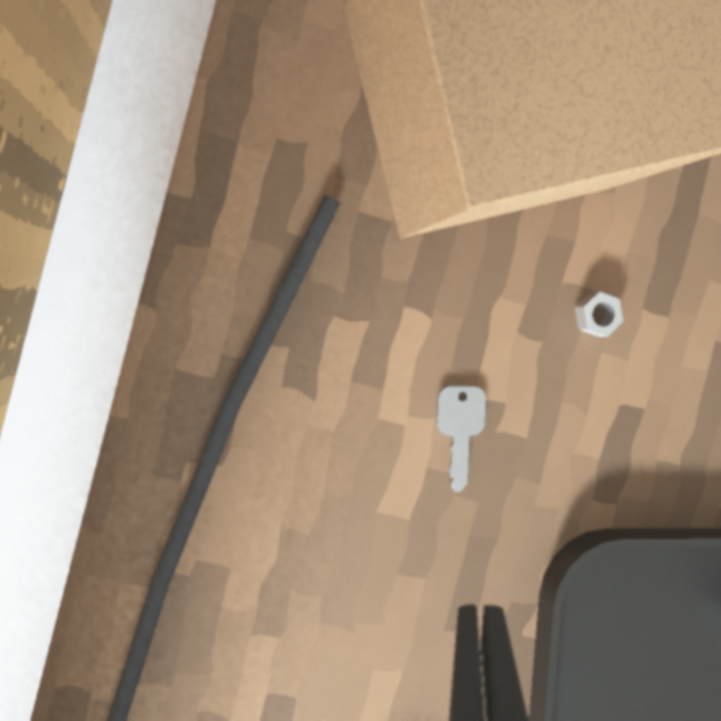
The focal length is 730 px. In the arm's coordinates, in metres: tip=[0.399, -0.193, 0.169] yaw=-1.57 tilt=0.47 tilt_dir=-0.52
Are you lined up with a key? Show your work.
Key: at (460, 425)
Spot straight below the gripper: (350, 449)
Error right in the picture ≈ 0.043 m
Error up in the picture ≈ 0.009 m
Picture right, in the arm's axes = (cos(yaw), sin(yaw)) = (cos(-1.57), sin(-1.57)) = (0.001, -1.000)
Picture up, in the arm's axes = (-sin(yaw), cos(yaw)) = (1.000, 0.001)
Move = error right × picture right + error up × picture up = 0.043 × (0.001, -1.000) + 0.009 × (1.000, 0.001) = (0.009, -0.043) m
Target = tip + move = (0.399, -0.193) + (0.009, -0.043) = (0.408, -0.236) m
Distance to move = √(0.009² + (-0.043)²) = 0.044 m
Lined up (within 0.02 m)? 0.044 ≥ 0.02, so no
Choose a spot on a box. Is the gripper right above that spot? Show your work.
Box: at (538, 98)
Spot straight below the gripper: (350, 449)
Error right in the picture ≈ 0.037 m
Error up in the picture ≈ 0.112 m
Picture right, in the arm's axes = (cos(yaw), sin(yaw)) = (cos(-1.57), sin(-1.57)) = (0.001, -1.000)
Picture up, in the arm's axes = (-sin(yaw), cos(yaw)) = (1.000, 0.001)
Move = error right × picture right + error up × picture up = 0.037 × (0.001, -1.000) + 0.112 × (1.000, 0.001) = (0.112, -0.037) m
Target = tip + move = (0.399, -0.193) + (0.112, -0.037) = (0.511, -0.230) m
Distance to move = √(0.112² + (-0.037)²) = 0.118 m
Lined up (within 0.02 m)? 0.118 ≥ 0.02, so no
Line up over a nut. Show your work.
Nut: at (609, 319)
Spot straight below the gripper: (350, 449)
Error right in the picture ≈ 0.105 m
Error up in the picture ≈ 0.052 m
Picture right, in the arm's axes = (cos(yaw), sin(yaw)) = (cos(-1.57), sin(-1.57)) = (0.001, -1.000)
Picture up, in the arm's axes = (-sin(yaw), cos(yaw)) = (1.000, 0.001)
Move = error right × picture right + error up × picture up = 0.105 × (0.001, -1.000) + 0.052 × (1.000, 0.001) = (0.052, -0.105) m
Target = tip + move = (0.399, -0.193) + (0.052, -0.105) = (0.451, -0.298) m
Distance to move = √(0.052² + (-0.105)²) = 0.117 m
Lined up before moving (within 0.02 m)? 0.117 ≥ 0.02, so no
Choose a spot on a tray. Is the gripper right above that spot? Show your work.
Tray: at (682, 643)
Spot straight below the gripper: (350, 449)
Error right in the picture ≈ 0.147 m
Error up in the picture ≈ -0.090 m
Picture right, in the arm's axes = (cos(yaw), sin(yaw)) = (cos(-1.57), sin(-1.57)) = (0.001, -1.000)
Picture up, in the arm's axes = (-sin(yaw), cos(yaw)) = (1.000, 0.001)
Move = error right × picture right + error up × picture up = 0.147 × (0.001, -1.000) + (-0.090) × (1.000, 0.001) = (-0.090, -0.147) m
Target = tip + move = (0.399, -0.193) + (-0.090, -0.147) = (0.309, -0.340) m
Distance to move = √((-0.090)² + (-0.147)²) = 0.172 m
Lined up (within 0.02 m)? 0.172 ≥ 0.02, so no
